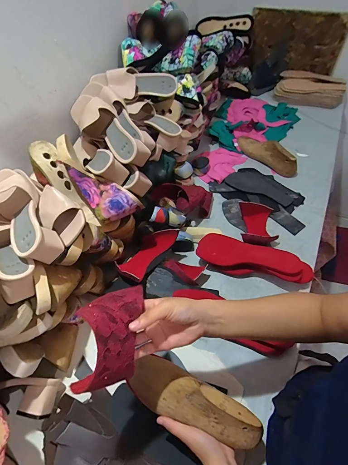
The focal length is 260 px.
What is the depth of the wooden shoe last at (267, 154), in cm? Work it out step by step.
Edges: (237, 138), (297, 173)
Actual size ≈ 22.9 cm
Size in pixels = sqrt((297 - 237)^2 + (173 - 138)^2) = 69 px
Distance from the camera = focal length * actual size / size in pixels = 260 * 22.9 / 69 = 86.3 cm
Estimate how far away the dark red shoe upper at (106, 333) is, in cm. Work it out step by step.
Edges: (141, 286), (73, 393)
Actual size ≈ 16.6 cm
Size in pixels = sqrt((141 - 73)^2 + (393 - 286)^2) = 127 px
Distance from the camera = focal length * actual size / size in pixels = 260 * 16.6 / 127 = 34.0 cm
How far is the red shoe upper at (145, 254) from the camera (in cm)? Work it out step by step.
Edges: (125, 277), (175, 229)
Actual size ≈ 16.3 cm
Size in pixels = sqrt((175 - 125)^2 + (277 - 229)^2) = 69 px
Distance from the camera = focal length * actual size / size in pixels = 260 * 16.3 / 69 = 61.4 cm
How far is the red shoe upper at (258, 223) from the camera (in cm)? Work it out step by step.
Edges: (259, 204), (259, 245)
Actual size ≈ 11.1 cm
Size in pixels = 245 - 204 = 41 px
Distance from the camera = focal length * actual size / size in pixels = 260 * 11.1 / 41 = 70.4 cm
